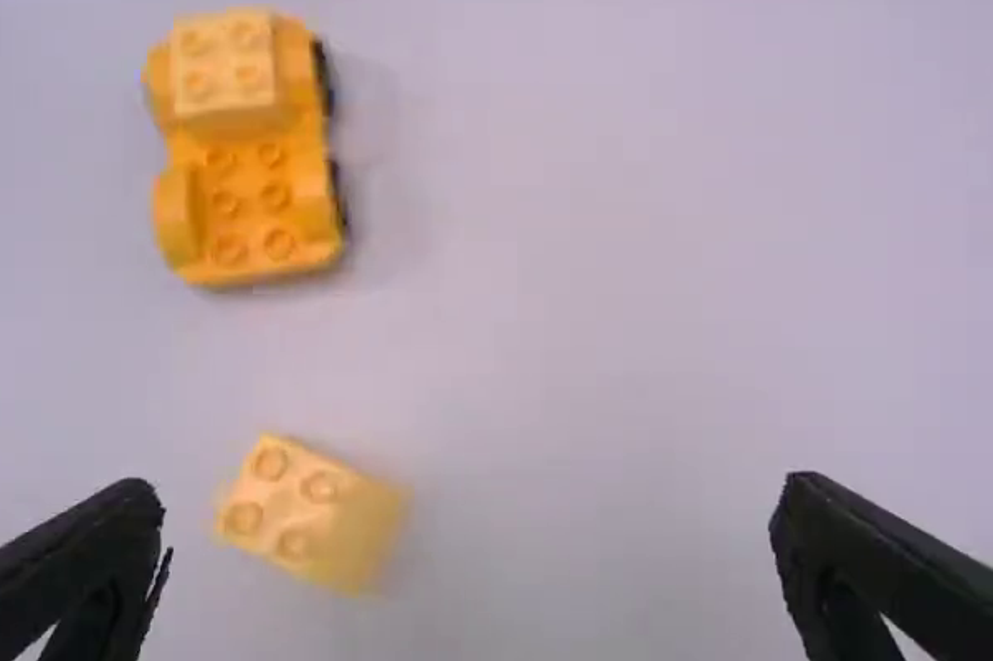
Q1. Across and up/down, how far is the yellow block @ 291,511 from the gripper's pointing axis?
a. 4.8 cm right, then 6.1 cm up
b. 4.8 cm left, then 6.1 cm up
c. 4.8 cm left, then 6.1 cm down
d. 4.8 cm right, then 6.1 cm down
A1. c

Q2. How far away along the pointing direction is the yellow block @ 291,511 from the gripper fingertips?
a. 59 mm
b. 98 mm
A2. a

